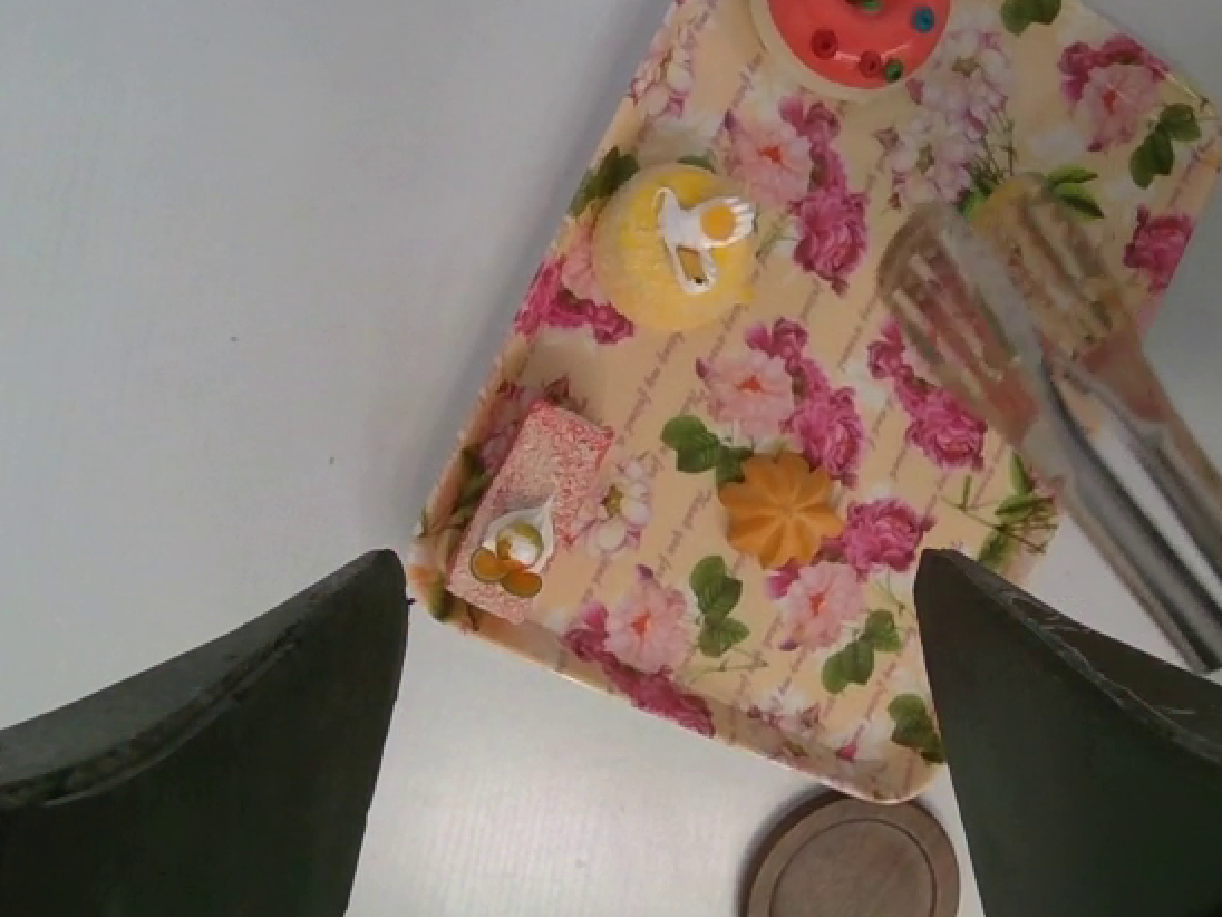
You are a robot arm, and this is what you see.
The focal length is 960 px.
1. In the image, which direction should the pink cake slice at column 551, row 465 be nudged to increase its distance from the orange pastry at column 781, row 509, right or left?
left
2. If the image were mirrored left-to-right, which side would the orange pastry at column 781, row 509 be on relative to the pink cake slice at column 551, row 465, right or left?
left
